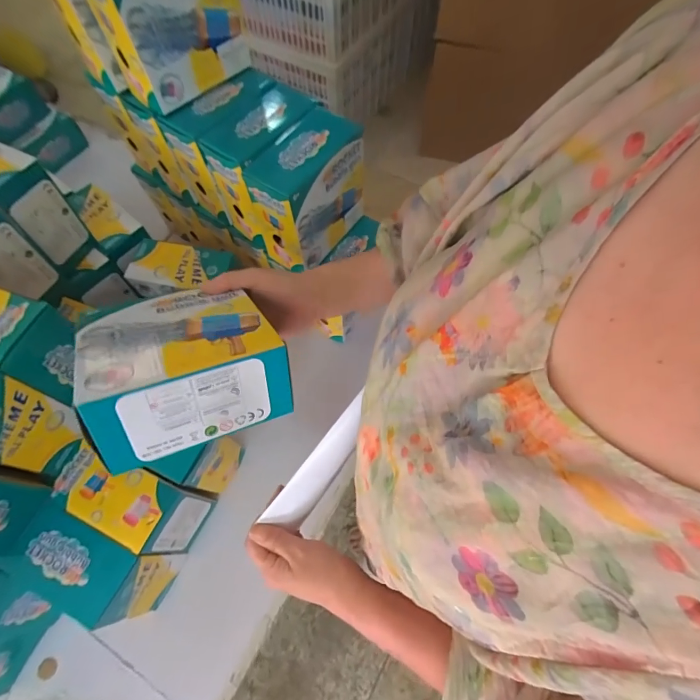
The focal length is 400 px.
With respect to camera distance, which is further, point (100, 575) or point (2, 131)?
point (2, 131)

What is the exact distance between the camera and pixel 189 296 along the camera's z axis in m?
0.422

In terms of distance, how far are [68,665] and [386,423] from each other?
2.076ft

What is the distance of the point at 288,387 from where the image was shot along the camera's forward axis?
0.368 meters

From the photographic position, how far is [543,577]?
7.32 inches

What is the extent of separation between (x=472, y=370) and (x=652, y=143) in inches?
5.47

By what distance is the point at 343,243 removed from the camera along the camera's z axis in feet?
2.146

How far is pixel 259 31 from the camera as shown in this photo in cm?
191.1

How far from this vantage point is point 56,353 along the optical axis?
451 mm

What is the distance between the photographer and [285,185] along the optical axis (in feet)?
1.629

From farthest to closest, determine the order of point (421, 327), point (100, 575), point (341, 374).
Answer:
1. point (341, 374)
2. point (100, 575)
3. point (421, 327)

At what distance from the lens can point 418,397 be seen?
267mm

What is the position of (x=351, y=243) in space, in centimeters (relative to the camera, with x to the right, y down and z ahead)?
(0.3, -17.6, 65.5)

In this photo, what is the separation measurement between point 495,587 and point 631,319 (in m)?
0.148

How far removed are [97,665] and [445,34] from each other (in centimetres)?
211.0

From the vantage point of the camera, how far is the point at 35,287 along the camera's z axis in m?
0.569

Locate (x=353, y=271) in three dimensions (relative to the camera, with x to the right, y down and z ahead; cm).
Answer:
(0.4, -9.0, 45.4)

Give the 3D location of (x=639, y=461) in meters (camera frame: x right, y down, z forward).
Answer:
(0.116, 0.044, 0.159)

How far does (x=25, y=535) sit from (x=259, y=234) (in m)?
0.494

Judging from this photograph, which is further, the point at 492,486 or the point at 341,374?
the point at 341,374

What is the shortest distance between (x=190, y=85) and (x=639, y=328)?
629 millimetres

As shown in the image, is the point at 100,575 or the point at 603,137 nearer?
the point at 603,137

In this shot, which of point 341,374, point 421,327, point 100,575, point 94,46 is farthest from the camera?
point 341,374
